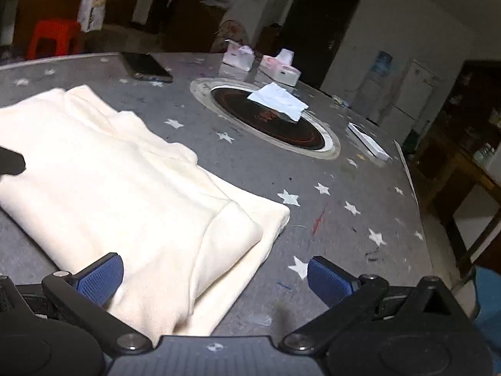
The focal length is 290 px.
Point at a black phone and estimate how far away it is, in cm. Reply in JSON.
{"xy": [141, 66], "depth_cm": 48.6}
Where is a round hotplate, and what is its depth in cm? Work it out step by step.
Pixel: (301, 133)
Edge pixels: (212, 90), (324, 145)
Size in the image = sqrt((324 - 212)**2 + (145 - 90)**2) = 125 px
Physical size ~ 23.9 cm
Distance = focal length * physical size / size in the image = 290 * 23.9 / 125 = 55.4 cm
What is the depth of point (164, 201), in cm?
19.2
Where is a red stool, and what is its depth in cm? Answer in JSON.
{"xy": [64, 31], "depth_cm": 151.1}
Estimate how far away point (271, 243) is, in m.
0.215
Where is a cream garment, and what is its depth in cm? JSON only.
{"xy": [100, 185], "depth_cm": 18.6}
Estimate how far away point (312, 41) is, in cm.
424.8
